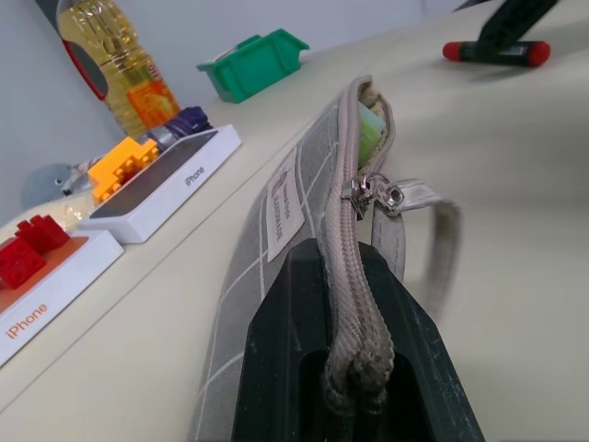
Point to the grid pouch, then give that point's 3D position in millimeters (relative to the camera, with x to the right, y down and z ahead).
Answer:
(277, 212), at (-7, -4, 144)

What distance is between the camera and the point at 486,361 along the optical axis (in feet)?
0.380

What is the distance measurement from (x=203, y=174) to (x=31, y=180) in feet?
0.908

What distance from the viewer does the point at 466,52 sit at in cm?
34.0

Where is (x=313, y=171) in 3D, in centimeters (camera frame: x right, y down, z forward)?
(0.7, -1.8, 13.3)

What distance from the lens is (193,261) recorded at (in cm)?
25.4

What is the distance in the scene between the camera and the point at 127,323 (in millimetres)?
225

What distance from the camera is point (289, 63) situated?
63.8 centimetres

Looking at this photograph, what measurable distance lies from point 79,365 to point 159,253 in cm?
9.7

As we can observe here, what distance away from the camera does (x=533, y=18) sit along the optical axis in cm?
25.9

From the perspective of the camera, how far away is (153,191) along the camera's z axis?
0.334m

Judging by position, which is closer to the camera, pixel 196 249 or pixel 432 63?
pixel 196 249

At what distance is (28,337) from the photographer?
0.257m

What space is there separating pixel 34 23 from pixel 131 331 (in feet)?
2.681

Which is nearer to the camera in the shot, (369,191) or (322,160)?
(369,191)

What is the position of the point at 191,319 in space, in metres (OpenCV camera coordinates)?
(-0.057, 0.054, 0.201)

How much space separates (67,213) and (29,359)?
201 millimetres

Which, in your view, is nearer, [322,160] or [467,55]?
[322,160]
